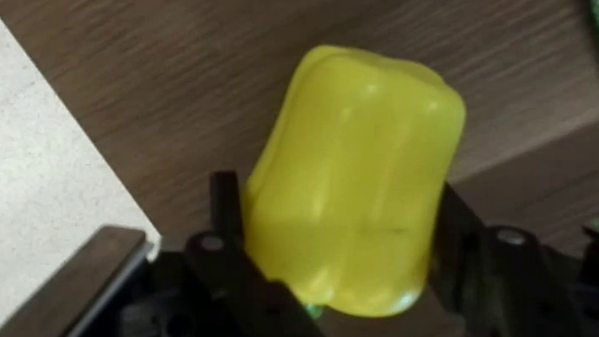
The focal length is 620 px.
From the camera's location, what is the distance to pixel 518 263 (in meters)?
0.124

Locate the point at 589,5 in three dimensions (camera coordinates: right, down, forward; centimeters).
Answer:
(7.7, -4.4, 17.4)

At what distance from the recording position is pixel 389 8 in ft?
0.563

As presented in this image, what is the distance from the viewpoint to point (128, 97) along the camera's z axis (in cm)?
17.9

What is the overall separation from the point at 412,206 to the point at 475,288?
0.021 m

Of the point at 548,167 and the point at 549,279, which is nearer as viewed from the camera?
the point at 549,279

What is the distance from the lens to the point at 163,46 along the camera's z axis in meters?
0.172

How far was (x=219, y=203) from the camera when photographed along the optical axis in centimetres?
14.2

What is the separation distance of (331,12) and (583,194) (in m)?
0.097

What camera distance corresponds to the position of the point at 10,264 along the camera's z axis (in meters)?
0.954

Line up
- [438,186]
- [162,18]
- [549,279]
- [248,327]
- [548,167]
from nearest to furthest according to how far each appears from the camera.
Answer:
1. [248,327]
2. [549,279]
3. [438,186]
4. [162,18]
5. [548,167]

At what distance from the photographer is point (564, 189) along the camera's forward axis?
7.89 inches

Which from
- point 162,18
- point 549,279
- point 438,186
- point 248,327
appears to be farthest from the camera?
point 162,18

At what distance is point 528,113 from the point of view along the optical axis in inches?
7.38

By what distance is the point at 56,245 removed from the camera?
944 mm

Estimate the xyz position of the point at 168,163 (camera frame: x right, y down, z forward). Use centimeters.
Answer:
(-4.1, -0.1, 19.0)

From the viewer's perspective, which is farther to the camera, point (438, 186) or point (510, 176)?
point (510, 176)

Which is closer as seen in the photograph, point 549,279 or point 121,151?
point 549,279

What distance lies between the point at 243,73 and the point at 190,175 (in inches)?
1.48

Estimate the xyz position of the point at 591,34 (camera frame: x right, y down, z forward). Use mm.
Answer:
(79, -37, 179)

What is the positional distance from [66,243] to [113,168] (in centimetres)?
82.4

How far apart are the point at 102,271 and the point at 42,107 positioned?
0.812 meters
